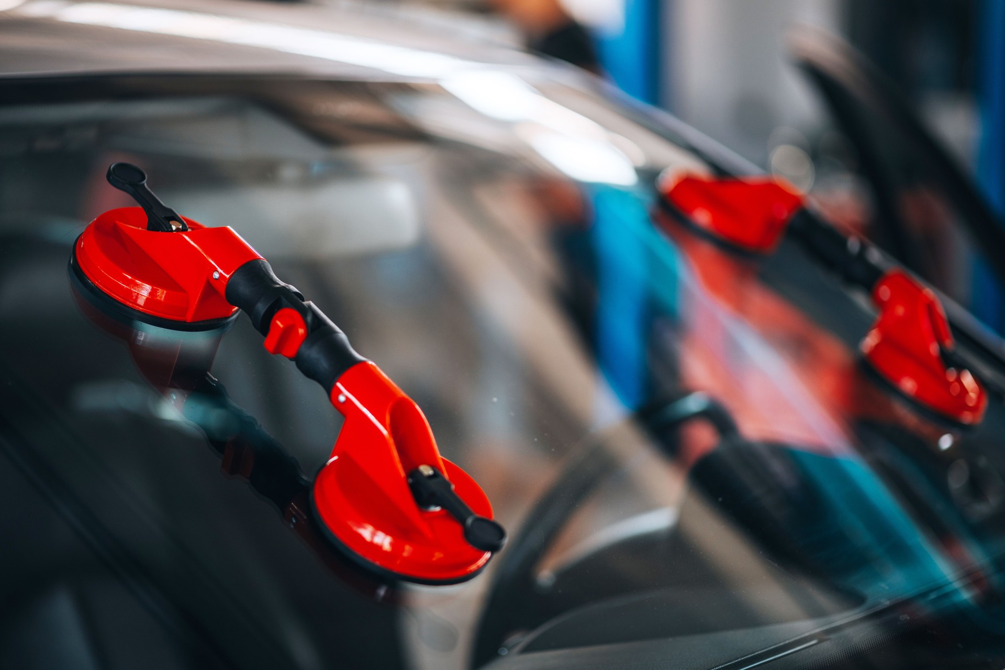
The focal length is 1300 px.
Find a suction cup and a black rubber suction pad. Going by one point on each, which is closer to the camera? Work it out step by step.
Suction cup: at (399, 536), depth ≈ 81.1 cm
Black rubber suction pad: at (127, 311), depth ≈ 90.9 cm
Comparison: 81.1 < 90.9
Answer: suction cup
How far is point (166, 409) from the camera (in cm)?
87.6
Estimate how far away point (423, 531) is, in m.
0.813
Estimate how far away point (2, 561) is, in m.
0.777
